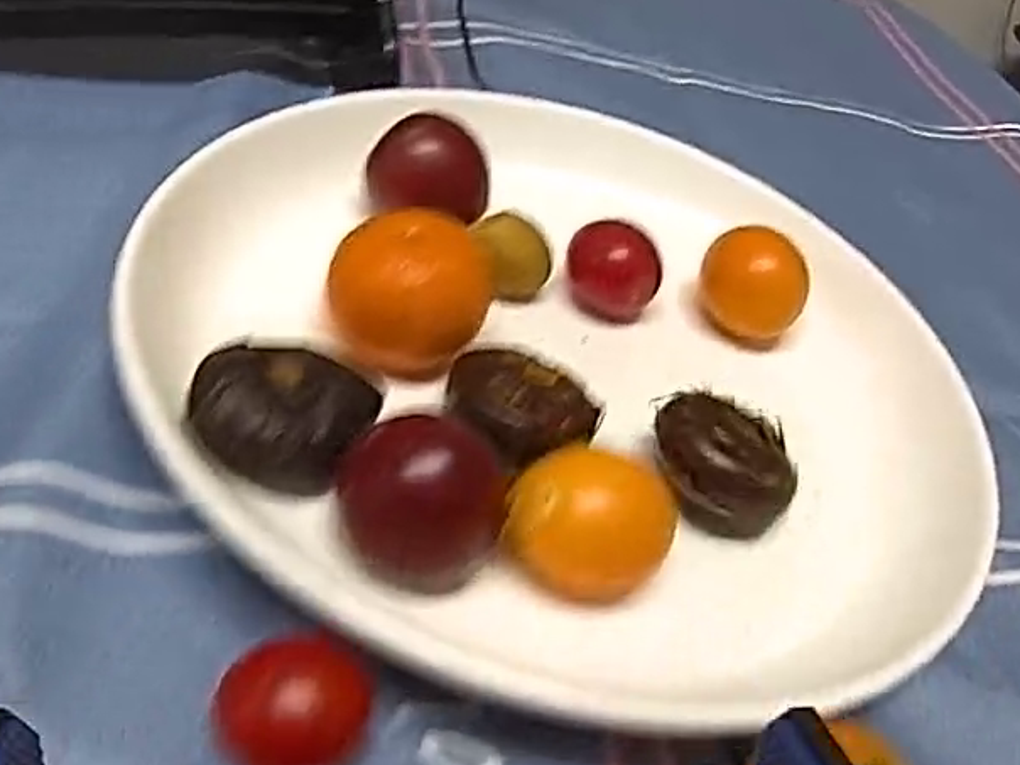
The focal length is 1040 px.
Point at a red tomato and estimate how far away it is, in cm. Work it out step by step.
Location: (292, 710)
Opposite edges: (213, 706), (372, 706)
Span in the image = 372 - 213 = 159 px
Physical span ≈ 3.2 cm
Depth = focal length · physical span / span in the image = 1040 · 3.2 / 159 = 20.9 cm
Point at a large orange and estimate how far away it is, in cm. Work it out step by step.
Location: (406, 282)
Opposite edges: (408, 210), (408, 375)
Span in the image = 375 - 210 = 165 px
Physical span ≈ 4.5 cm
Depth = focal length · physical span / span in the image = 1040 · 4.5 / 165 = 28.4 cm
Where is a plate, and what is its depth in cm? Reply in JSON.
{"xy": [828, 610], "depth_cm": 25.7}
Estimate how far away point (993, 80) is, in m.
0.577
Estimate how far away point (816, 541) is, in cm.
27.8
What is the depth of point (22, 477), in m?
0.241
